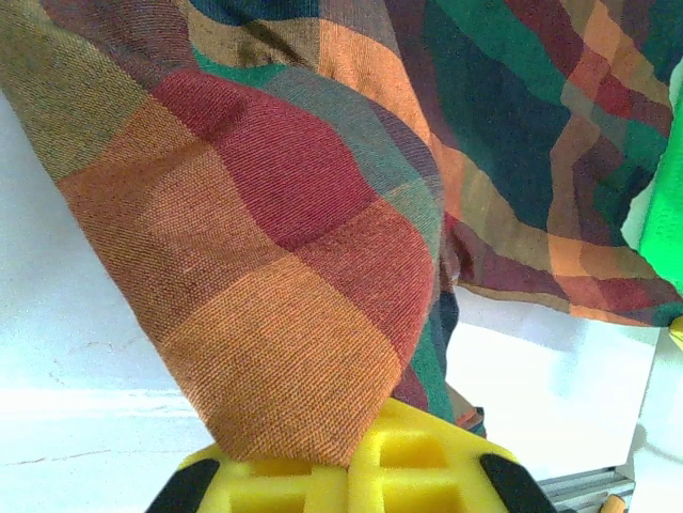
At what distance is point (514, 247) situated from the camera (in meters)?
0.322

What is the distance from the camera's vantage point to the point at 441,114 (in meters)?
0.269

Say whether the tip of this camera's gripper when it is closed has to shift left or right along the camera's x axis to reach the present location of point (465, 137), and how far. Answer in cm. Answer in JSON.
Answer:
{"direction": "right", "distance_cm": 8.3}

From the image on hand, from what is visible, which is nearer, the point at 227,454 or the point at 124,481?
the point at 227,454

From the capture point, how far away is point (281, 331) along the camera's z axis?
7.1 centimetres

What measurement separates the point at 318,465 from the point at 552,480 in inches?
20.39

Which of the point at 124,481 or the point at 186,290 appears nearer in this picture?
the point at 186,290

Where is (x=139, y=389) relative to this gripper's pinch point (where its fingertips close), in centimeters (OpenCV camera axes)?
(-9.5, 2.6, 9.7)

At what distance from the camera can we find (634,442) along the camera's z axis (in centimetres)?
63.8

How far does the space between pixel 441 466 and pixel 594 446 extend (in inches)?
23.06

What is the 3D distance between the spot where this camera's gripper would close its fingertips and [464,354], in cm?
26.0

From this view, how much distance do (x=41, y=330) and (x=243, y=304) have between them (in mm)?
140

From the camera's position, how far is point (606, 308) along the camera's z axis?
35.3cm

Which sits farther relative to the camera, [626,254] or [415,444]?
[626,254]

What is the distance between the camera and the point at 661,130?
43.7cm

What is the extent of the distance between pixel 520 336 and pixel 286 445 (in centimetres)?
36.1

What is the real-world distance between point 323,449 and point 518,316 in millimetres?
347

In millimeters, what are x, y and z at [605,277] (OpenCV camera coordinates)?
(235, 19, 370)

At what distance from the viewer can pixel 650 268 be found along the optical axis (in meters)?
0.392

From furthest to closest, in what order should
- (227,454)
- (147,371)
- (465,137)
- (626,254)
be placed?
(626,254) → (465,137) → (147,371) → (227,454)

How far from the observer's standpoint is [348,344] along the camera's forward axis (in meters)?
0.073

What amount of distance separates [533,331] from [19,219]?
1.274 feet

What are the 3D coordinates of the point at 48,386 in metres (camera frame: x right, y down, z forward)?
(-0.120, 0.053, 0.170)

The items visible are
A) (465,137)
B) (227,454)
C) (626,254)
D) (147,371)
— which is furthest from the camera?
(626,254)

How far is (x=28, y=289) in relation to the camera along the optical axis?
16.1 centimetres

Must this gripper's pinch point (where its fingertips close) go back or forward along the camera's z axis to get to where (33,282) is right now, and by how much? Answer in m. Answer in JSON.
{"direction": "forward", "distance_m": 0.068}

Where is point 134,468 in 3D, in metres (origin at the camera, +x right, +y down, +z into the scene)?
(-0.097, 0.100, 0.195)
